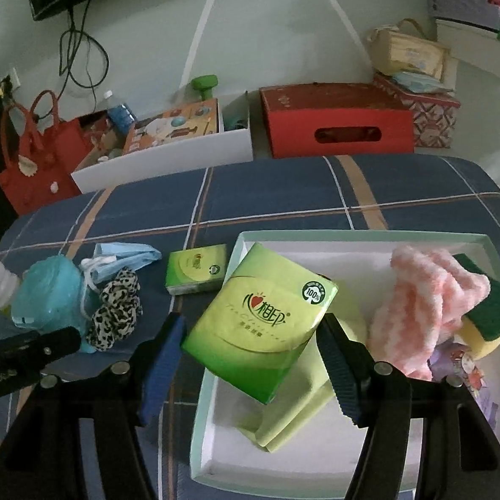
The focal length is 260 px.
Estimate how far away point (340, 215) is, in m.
0.303
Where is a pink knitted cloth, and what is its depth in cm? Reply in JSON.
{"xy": [428, 302], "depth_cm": 13.8}
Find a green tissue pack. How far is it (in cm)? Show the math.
Location: (259, 323)
Endpoints: (218, 293), (304, 347)
Span in the image = √((304 − 218)² + (347 − 293)²) = 102 px
Physical span ≈ 4.4 cm
Depth = focal length × physical span ÷ span in the image = 260 × 4.4 ÷ 102 = 11.2 cm
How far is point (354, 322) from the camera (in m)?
0.181
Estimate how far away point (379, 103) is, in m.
0.460
